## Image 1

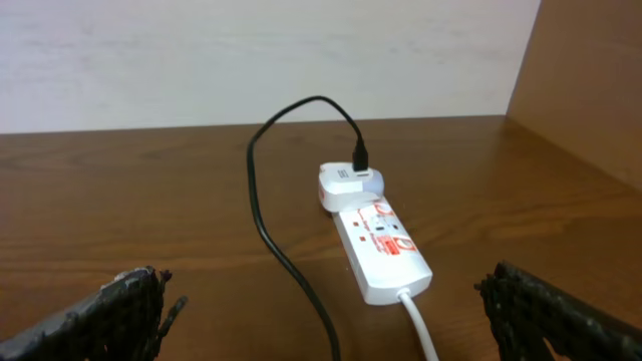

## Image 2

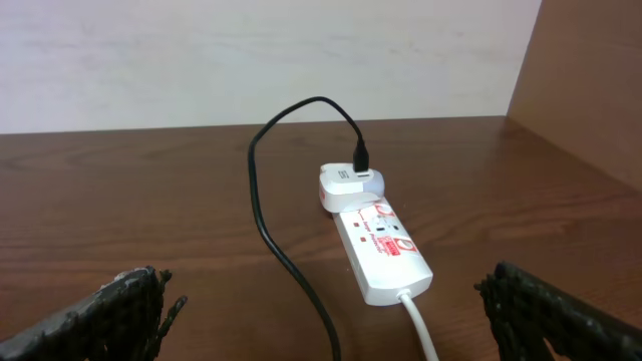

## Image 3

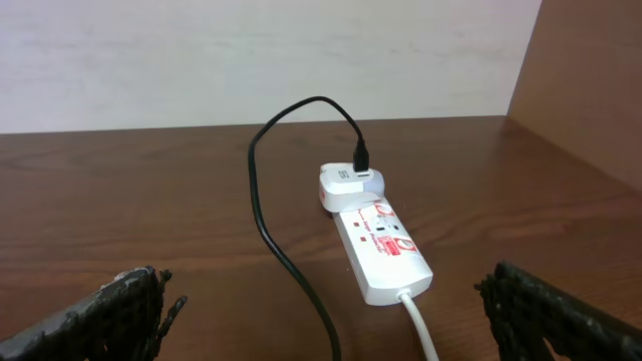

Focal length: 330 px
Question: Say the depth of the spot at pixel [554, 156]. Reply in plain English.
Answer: The distance between the lens and the spot at pixel [554, 156] is 549 millimeters.

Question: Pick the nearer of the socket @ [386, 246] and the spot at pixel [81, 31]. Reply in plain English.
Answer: Of the socket @ [386, 246] and the spot at pixel [81, 31], the shallower in depth is the socket @ [386, 246].

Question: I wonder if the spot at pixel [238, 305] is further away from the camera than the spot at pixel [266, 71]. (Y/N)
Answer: N

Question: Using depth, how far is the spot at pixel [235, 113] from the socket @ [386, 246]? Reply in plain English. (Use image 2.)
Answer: As the crow flies, the spot at pixel [235, 113] to the socket @ [386, 246] is 405 millimeters.

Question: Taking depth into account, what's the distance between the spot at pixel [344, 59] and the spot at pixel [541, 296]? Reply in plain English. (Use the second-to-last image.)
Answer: Straight-line distance, the spot at pixel [344, 59] to the spot at pixel [541, 296]: 565 millimeters.

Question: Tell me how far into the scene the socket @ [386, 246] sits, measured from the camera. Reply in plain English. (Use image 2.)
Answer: The estimated depth of the socket @ [386, 246] from the camera is 312 millimeters.

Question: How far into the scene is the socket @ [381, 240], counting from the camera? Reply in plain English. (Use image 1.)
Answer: The camera sees the socket @ [381, 240] at a depth of 316 millimeters.

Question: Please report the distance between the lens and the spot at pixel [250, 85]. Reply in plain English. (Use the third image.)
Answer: Measured from the camera, the spot at pixel [250, 85] is 576 millimeters away.

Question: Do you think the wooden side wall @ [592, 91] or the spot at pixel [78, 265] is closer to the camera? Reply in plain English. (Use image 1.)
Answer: Of the wooden side wall @ [592, 91] and the spot at pixel [78, 265], the lower depth value goes to the spot at pixel [78, 265].

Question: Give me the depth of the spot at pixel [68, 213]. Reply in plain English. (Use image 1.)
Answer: Along the camera's viewing axis, the spot at pixel [68, 213] is 380 millimeters out.

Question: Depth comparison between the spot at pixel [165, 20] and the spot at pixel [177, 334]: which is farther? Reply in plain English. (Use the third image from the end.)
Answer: Of the spot at pixel [165, 20] and the spot at pixel [177, 334], the more remote from the camera is the spot at pixel [165, 20].

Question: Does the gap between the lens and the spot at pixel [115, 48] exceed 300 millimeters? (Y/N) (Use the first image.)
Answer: Y

